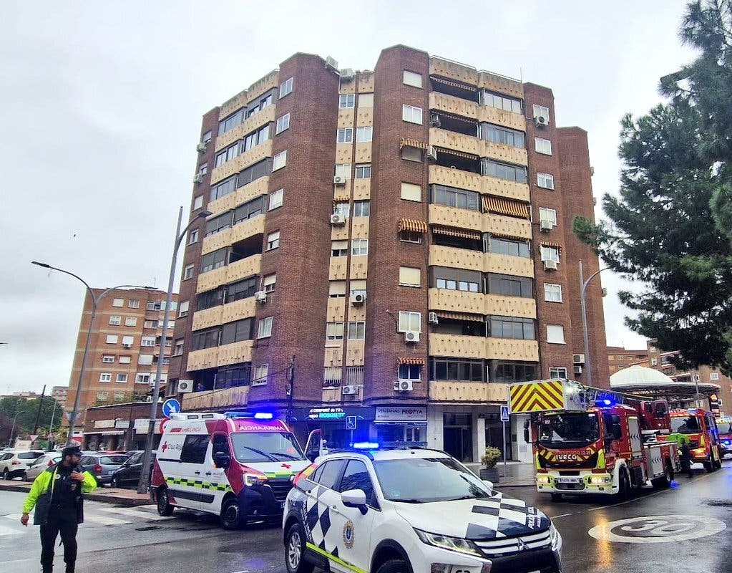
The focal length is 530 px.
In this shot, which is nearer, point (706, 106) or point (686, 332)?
point (706, 106)

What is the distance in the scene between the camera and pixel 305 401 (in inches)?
1166

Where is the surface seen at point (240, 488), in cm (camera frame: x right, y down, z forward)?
(-249, 401, 1057)

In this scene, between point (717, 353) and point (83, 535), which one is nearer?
point (83, 535)

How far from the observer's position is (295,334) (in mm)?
30031

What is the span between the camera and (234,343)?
106 ft

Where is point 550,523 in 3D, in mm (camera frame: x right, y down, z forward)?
(1822, 2342, 5246)

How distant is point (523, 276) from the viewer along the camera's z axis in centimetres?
3325

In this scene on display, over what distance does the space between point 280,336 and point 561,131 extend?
2634 centimetres

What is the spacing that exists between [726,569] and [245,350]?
27332 mm

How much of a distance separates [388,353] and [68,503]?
74.3ft

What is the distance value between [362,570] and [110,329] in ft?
253

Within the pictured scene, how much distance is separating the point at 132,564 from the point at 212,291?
29.2 meters

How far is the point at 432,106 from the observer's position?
3419 centimetres

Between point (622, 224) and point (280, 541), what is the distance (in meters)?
11.9

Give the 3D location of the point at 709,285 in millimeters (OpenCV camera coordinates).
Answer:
(8276, -26, 12805)

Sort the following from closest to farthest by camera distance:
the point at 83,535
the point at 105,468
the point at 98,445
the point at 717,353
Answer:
the point at 83,535 < the point at 717,353 < the point at 105,468 < the point at 98,445

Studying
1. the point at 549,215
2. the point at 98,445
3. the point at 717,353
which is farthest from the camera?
the point at 98,445

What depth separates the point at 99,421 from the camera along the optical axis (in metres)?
45.3

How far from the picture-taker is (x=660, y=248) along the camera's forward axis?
1380cm

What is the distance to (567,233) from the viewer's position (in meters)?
37.4

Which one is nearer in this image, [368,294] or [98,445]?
[368,294]

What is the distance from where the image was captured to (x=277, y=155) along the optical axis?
112 feet
